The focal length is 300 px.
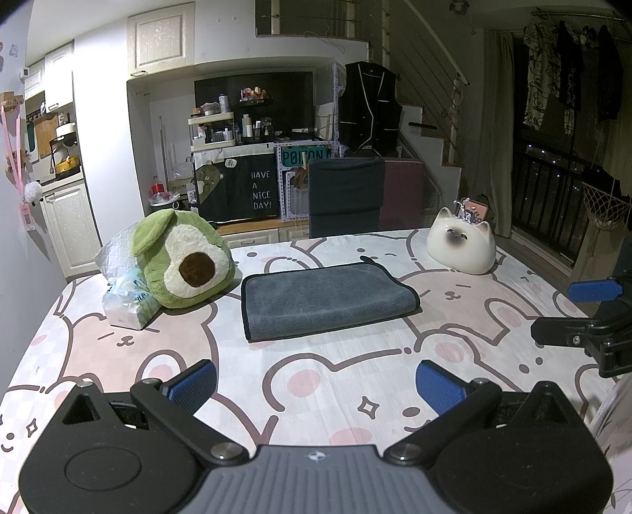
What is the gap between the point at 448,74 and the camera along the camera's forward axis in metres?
2.048

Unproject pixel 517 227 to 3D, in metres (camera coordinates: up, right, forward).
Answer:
(0.375, 2.162, 2.737)

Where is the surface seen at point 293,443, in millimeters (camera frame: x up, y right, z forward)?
(-212, -26, 300)

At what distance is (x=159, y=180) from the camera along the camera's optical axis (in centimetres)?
227.5

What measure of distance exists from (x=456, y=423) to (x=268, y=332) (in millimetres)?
411

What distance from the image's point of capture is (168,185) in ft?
7.607

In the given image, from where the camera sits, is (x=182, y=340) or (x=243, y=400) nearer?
(x=243, y=400)

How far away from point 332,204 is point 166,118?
1.754m

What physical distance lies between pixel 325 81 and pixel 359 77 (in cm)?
31.1

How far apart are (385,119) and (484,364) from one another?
2.060 metres

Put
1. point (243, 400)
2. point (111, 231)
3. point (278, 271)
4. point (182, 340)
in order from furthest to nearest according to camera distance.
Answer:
point (111, 231), point (278, 271), point (182, 340), point (243, 400)

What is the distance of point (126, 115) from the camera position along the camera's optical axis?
1632mm

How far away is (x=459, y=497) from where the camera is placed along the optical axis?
37 mm

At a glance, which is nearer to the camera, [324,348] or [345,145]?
[324,348]

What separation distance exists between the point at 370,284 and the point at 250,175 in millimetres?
1823

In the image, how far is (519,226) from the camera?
2.729m

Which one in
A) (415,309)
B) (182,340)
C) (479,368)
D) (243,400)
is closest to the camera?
(243,400)

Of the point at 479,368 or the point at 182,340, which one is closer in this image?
the point at 479,368

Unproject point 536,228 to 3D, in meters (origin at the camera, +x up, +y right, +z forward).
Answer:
(0.361, 2.255, 2.504)

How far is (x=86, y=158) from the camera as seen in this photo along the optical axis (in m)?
1.661

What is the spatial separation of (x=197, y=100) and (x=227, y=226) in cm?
110.4

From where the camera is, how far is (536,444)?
4.6cm

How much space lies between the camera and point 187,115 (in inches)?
85.32
